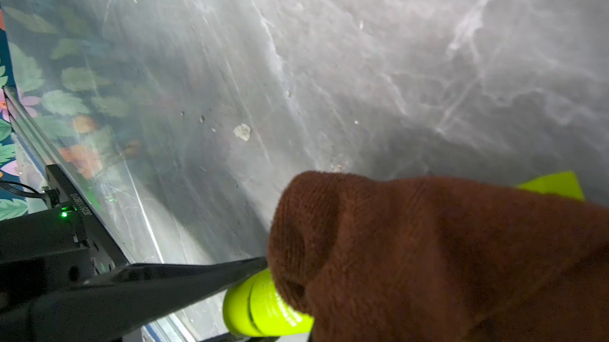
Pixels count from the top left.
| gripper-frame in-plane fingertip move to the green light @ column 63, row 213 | left: 0.344 metres; down: 0.098 metres |
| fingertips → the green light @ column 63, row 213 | 0.400 metres |
